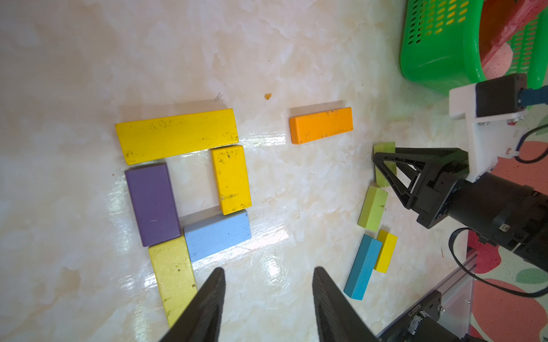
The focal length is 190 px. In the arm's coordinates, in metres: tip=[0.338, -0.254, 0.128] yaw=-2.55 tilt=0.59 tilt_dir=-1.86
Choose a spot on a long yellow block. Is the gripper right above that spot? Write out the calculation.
Long yellow block: pixel (177, 136)
Going straight down, the gripper lands at: (223, 214)
Error right in the picture ~ -0.037 m
Error up in the picture ~ 0.068 m
Picture right, in the arm's axes = (cos(yaw), sin(yaw)) = (cos(-2.55), sin(-2.55)) = (-0.830, -0.558)
Picture up, in the arm's axes = (-sin(yaw), cos(yaw)) = (0.558, -0.830)
Move = error right * picture right + error up * picture up = -0.037 * (-0.830, -0.558) + 0.068 * (0.558, -0.830) = (0.069, -0.036) m
New position = tip + move = (0.338, -0.254) + (0.069, -0.036) = (0.407, -0.290) m
Distance to move = sqrt(0.069**2 + (-0.036)**2) = 0.078 m
Lined up (within 0.02 m)? 0.078 >= 0.02, so no
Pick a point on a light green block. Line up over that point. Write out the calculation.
Light green block: pixel (381, 178)
Going straight down, the gripper lands at: (223, 214)
Error right in the picture ~ 0.236 m
Error up in the picture ~ 0.015 m
Picture right, in the arm's axes = (cos(yaw), sin(yaw)) = (cos(-2.55), sin(-2.55)) = (-0.830, -0.558)
Picture up, in the arm's axes = (-sin(yaw), cos(yaw)) = (0.558, -0.830)
Move = error right * picture right + error up * picture up = 0.236 * (-0.830, -0.558) + 0.015 * (0.558, -0.830) = (-0.188, -0.144) m
New position = tip + move = (0.338, -0.254) + (-0.188, -0.144) = (0.150, -0.398) m
Distance to move = sqrt((-0.188)**2 + (-0.144)**2) = 0.237 m
Lined up before moving (within 0.02 m)? 0.237 >= 0.02, so no
